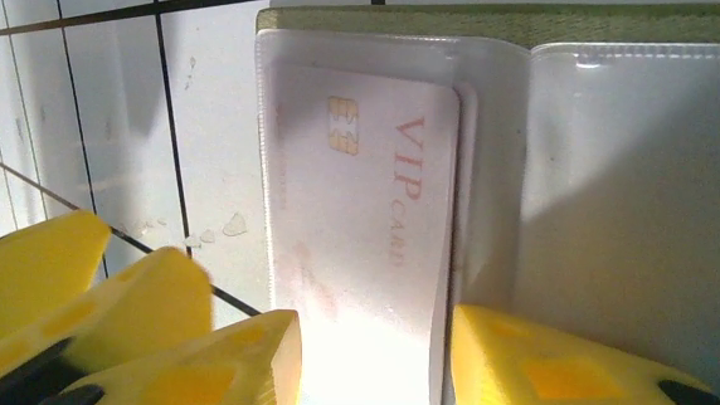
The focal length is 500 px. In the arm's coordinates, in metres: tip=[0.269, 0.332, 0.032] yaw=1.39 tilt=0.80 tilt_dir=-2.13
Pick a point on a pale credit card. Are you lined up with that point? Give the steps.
Pale credit card: at (365, 171)
Going straight down, the gripper lands at: (420, 307)
Error right in the image: about -0.014 m
Error up in the image: about 0.027 m
Image right, in the arm's axes = (cos(yaw), sin(yaw)) = (cos(1.39), sin(1.39)) = (0.180, 0.984)
Image up, in the arm's axes = (-sin(yaw), cos(yaw)) = (-0.984, 0.180)
Move = error right * image right + error up * image up = -0.014 * (0.180, 0.984) + 0.027 * (-0.984, 0.180) = (-0.029, -0.009) m
New position = tip + move = (0.269, 0.332) + (-0.029, -0.009) = (0.240, 0.323) m
Length of the move = sqrt((-0.029)^2 + (-0.009)^2) = 0.030 m
Lined up (within 0.02 m)? 0.030 >= 0.02, so no
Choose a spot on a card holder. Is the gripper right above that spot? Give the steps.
Card holder: at (390, 22)
Going straight down, the gripper lands at: (420, 307)
Error right in the image: about -0.008 m
Error up in the image: about 0.057 m
Image right, in the arm's axes = (cos(yaw), sin(yaw)) = (cos(1.39), sin(1.39)) = (0.180, 0.984)
Image up, in the arm's axes = (-sin(yaw), cos(yaw)) = (-0.984, 0.180)
Move = error right * image right + error up * image up = -0.008 * (0.180, 0.984) + 0.057 * (-0.984, 0.180) = (-0.058, 0.002) m
New position = tip + move = (0.269, 0.332) + (-0.058, 0.002) = (0.211, 0.334) m
Length of the move = sqrt((-0.058)^2 + 0.002^2) = 0.058 m
Lined up (within 0.02 m)? 0.058 >= 0.02, so no
